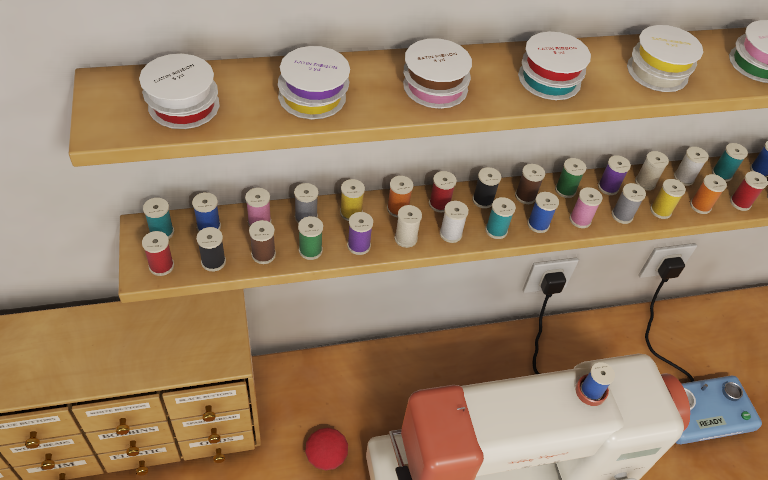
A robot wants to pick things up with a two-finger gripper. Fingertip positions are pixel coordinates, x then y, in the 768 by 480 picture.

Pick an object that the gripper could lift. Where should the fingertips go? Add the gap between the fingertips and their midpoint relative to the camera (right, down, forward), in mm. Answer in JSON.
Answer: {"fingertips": [[299, 452], [353, 454]], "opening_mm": 87, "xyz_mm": [-93, 342, 1180]}

